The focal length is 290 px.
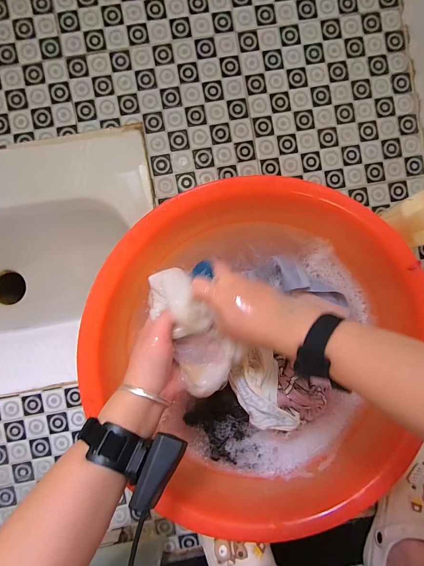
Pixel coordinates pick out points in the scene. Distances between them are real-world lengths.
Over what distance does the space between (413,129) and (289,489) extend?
0.624m

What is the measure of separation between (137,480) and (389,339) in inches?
10.36

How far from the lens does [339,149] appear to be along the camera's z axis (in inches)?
19.91

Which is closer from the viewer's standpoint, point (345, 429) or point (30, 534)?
point (30, 534)

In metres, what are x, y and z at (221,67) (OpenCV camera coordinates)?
(0.019, -0.360, 0.517)

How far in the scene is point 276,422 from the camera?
38.7 cm

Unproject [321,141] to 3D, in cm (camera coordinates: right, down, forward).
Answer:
(19.1, -24.1, 50.9)

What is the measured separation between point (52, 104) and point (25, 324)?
442mm

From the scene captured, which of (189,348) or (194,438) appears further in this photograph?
(194,438)

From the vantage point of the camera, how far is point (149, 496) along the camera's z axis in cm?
25.6

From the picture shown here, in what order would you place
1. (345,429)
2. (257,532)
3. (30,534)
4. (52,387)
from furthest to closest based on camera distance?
1. (52,387)
2. (345,429)
3. (257,532)
4. (30,534)

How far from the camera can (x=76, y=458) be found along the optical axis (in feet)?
0.827

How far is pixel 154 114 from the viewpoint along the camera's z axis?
1.683ft

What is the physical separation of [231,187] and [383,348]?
10.08 inches

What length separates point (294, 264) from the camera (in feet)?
1.461

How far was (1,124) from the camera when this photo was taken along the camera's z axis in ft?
1.702

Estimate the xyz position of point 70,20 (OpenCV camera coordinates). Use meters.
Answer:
(-0.230, -0.429, 0.527)

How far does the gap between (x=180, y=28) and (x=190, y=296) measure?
0.482m

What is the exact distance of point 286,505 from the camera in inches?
14.27

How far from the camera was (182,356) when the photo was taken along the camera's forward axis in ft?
1.123

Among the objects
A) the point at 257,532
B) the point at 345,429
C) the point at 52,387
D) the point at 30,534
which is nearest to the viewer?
the point at 30,534

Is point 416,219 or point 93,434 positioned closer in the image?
point 93,434

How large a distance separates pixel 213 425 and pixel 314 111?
21.50 inches
